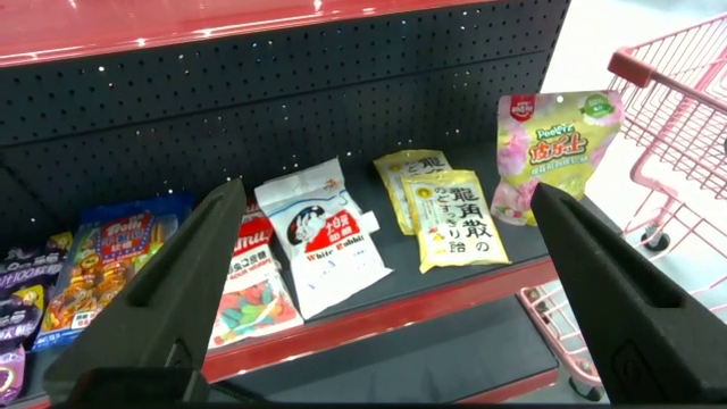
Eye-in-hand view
Operator: how far away is the white bag at pixel (324, 233) from the camera in this shot
Robot: roughly 54.5 cm
Operator: From where this photo was taken, how far away is the green-pink pouch at pixel (557, 153)?
Robot: roughly 52.8 cm
Operator: From where this photo was taken, how far away is the spot at pixel (126, 249)?
Robot: roughly 54.7 cm
Operator: Which is more close to camera, the spot at pixel (304, 233) or the spot at pixel (392, 140)?
Robot: the spot at pixel (304, 233)
Operator: What distance separates the white bag at pixel (324, 233) from the green-pink pouch at pixel (557, 153)?
Robot: roughly 35.4 cm
